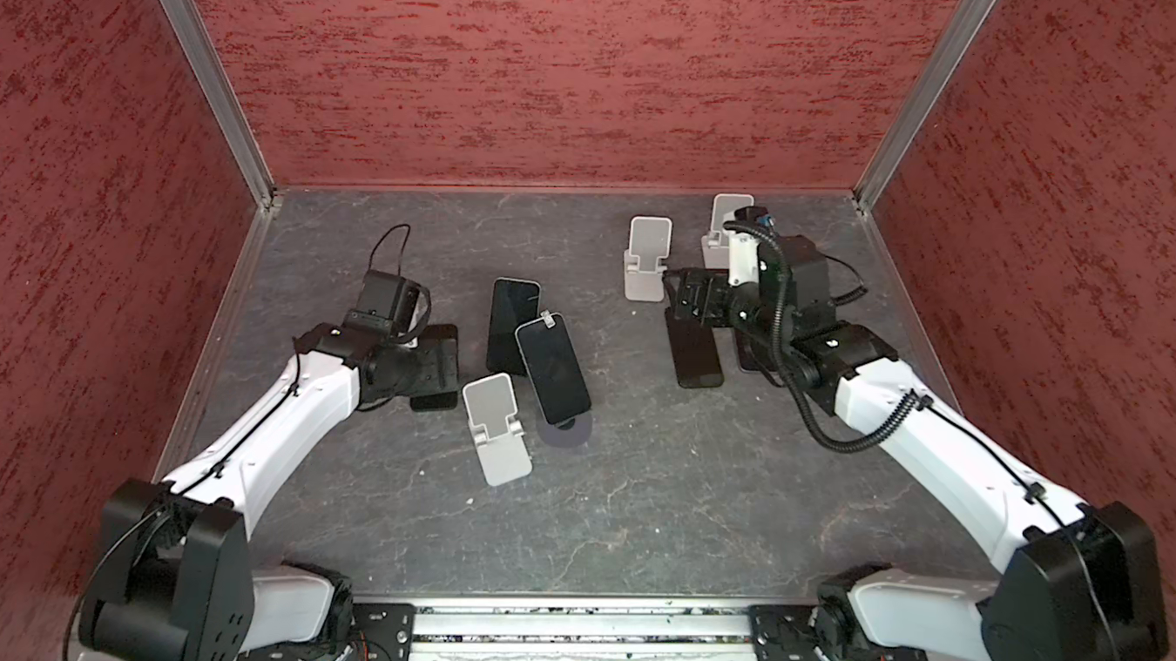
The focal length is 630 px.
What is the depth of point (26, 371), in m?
0.690
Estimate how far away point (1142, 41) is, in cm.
70.6
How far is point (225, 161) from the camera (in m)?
1.136
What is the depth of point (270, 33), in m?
1.002
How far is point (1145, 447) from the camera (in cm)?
70.0
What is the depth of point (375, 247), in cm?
114.8
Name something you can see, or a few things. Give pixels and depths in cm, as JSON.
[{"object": "middle black phone with tag", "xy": [694, 350], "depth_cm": 101.4}]
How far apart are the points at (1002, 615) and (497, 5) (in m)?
0.903
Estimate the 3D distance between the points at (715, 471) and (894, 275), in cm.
57.0
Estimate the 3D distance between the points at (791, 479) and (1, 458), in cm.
95.1
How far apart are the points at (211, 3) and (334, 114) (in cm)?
25.0
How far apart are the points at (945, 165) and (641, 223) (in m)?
0.514
